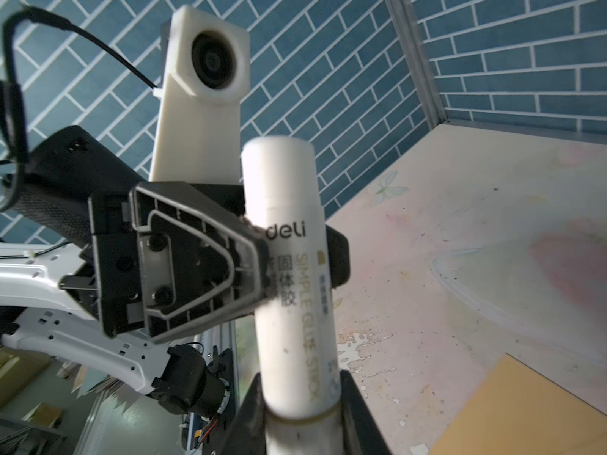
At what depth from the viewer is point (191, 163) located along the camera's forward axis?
13.7 cm

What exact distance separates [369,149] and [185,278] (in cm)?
68.9

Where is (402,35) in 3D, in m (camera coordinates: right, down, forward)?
(0.231, -0.420, 0.623)

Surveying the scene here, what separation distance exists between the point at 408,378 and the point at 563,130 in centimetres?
50.1

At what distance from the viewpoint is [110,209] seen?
0.120 m

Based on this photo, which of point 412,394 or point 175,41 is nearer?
point 175,41

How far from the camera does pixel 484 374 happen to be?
0.292 metres

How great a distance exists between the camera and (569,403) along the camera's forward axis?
24.1cm

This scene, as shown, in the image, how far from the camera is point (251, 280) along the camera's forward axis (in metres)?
0.072

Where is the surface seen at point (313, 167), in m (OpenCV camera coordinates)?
(0.003, -0.017, 0.080)

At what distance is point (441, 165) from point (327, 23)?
1.251ft

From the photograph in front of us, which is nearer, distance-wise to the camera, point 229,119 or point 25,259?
point 229,119

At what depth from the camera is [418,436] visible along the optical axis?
11.37 inches

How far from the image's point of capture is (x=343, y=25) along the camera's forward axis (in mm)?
587

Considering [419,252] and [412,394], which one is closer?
[412,394]

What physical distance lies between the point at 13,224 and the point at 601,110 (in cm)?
110.5

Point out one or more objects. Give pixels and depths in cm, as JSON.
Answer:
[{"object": "envelope", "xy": [540, 413], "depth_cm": 24.8}]

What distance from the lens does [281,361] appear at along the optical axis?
0.228 feet
